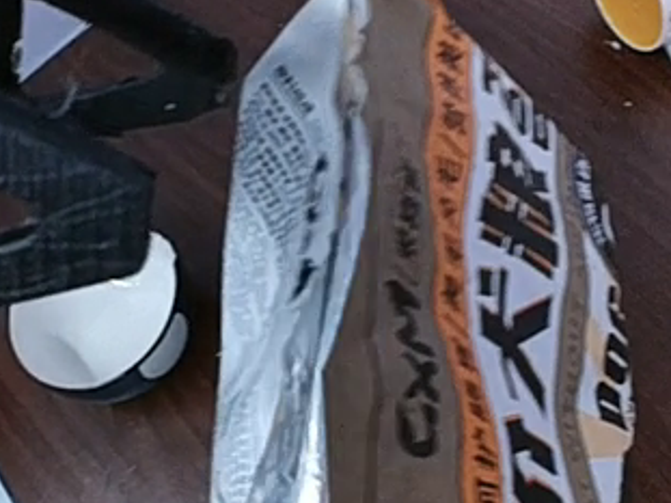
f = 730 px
Is the point at [154, 98] nearer the camera than the point at [587, 113], or is it the reverse?

the point at [154, 98]

Is the point at [177, 447] nearer the camera than the point at [549, 63], or is it the reverse?

the point at [177, 447]

Is the point at [162, 167] nearer the camera than the point at [160, 432], or is it the reverse?

the point at [160, 432]

Can you tell if the point at [180, 130] is more than 33 inches away from the camera? Answer yes or no.

no

how far the point at [177, 447] from the point at [162, 167]
Say it as you would aloud.

eight inches

